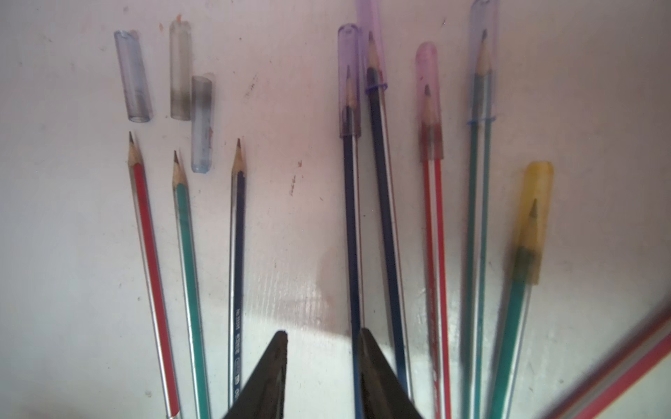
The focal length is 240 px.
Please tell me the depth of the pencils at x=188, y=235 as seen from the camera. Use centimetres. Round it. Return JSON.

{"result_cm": 14}

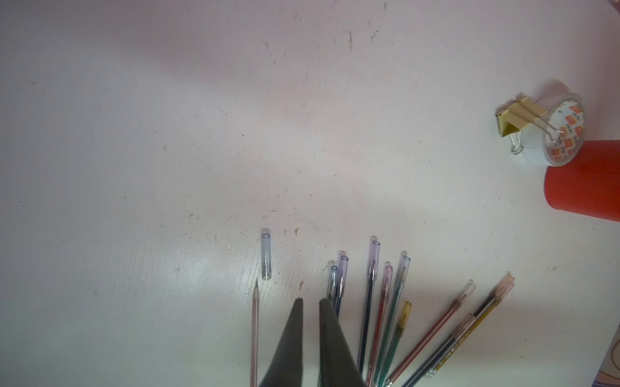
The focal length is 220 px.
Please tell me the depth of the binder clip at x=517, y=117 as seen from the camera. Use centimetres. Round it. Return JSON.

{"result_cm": 28}

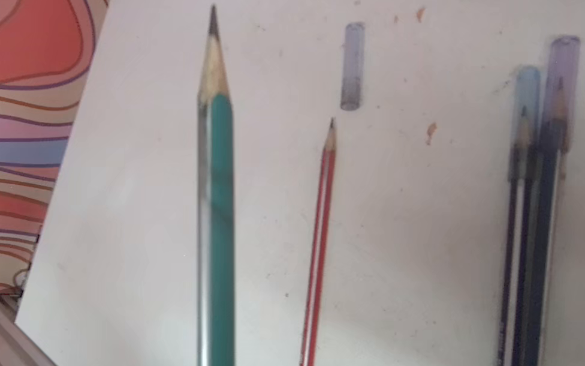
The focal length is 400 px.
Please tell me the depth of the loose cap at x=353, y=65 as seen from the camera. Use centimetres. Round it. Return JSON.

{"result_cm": 25}

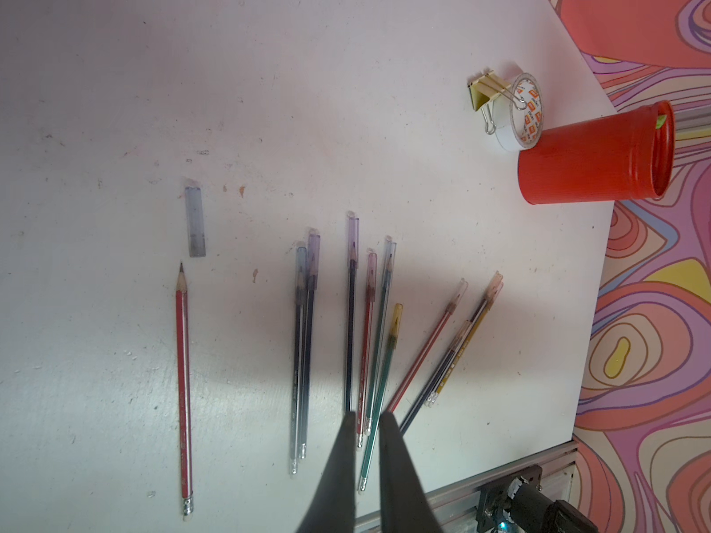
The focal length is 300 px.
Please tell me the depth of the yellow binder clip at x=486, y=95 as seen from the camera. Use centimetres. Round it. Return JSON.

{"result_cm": 36}

